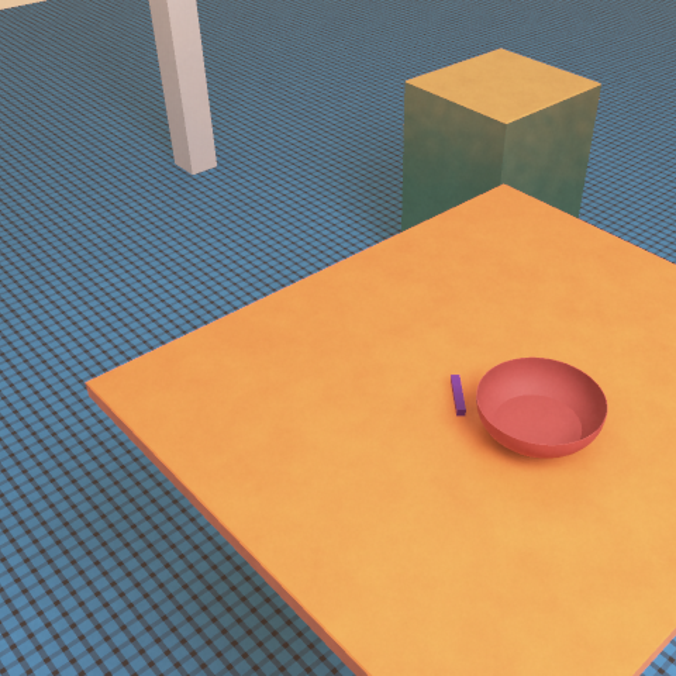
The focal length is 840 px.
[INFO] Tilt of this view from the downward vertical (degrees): 52 degrees
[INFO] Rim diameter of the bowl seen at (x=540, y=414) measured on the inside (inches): 6.7 inches
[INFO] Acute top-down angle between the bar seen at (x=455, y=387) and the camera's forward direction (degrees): 1 degree
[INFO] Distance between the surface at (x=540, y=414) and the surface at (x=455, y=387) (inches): 4.9 inches
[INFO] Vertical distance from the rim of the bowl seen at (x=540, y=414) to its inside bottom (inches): 1.9 inches
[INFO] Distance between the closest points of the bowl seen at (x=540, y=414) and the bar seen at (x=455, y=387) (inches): 1.0 inches
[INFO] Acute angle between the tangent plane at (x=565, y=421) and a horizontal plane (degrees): 0 degrees
